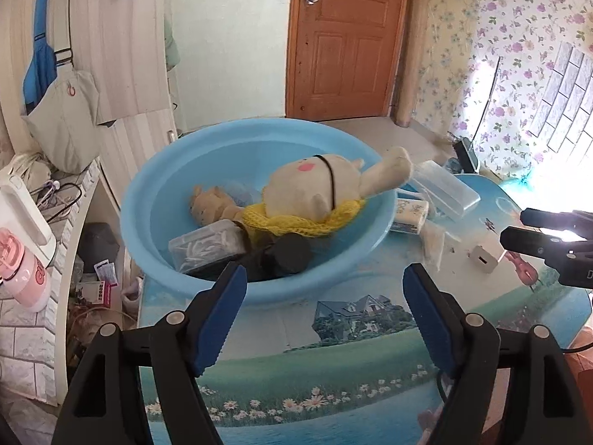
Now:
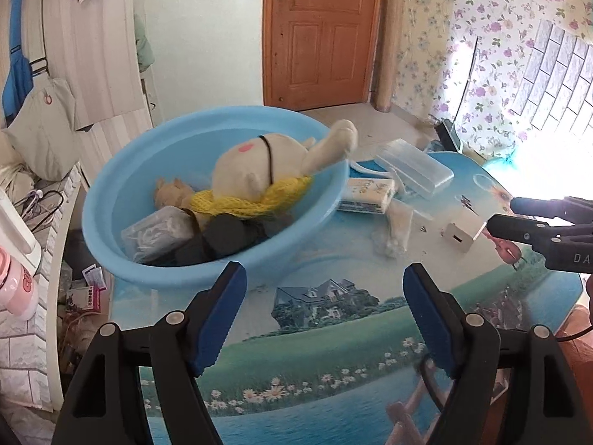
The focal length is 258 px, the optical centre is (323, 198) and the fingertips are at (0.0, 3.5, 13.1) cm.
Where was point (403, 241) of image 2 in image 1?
[436, 262]
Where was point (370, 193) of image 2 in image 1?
[406, 213]
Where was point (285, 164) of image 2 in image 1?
[345, 186]
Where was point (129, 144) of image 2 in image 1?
[165, 148]
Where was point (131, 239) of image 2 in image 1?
[179, 249]
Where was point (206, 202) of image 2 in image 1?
[261, 217]
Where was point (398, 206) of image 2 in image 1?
[430, 227]
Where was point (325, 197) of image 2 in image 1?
[379, 220]
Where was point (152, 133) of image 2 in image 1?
[190, 138]
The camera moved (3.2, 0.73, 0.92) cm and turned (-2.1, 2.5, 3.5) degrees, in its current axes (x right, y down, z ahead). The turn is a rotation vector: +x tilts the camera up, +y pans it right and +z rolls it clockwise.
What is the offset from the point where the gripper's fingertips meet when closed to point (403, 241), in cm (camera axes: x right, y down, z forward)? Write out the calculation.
Match in image 1: (436, 262)
Lens distortion: too large to triangulate
Depth ≈ 24.2 cm
Right of the camera ≈ 7.8 cm
Down from the camera ≈ 4.3 cm
Offset = (right, down, depth) - fingertips = (7.8, 4.3, 24.2) - (0.0, 3.5, 13.1) = (7.8, 0.8, 11.1) cm
Between the fingers? no
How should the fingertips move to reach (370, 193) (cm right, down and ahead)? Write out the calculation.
Match in image 1: (406, 213)
Lens distortion: too large to triangulate
Depth ≈ 27.7 cm
Right of the camera = (x - centre x) × depth / focal length = (370 - 323) × 27.7 / 258 = 5.0 cm
Down from the camera = (y - centre y) × depth / focal length = (193 - 198) × 27.7 / 258 = -0.5 cm
Offset = (right, down, depth) - fingertips = (5.0, -0.5, 27.7) - (0.0, 3.5, 13.1) = (5.0, -4.0, 14.6) cm
Between the fingers? no
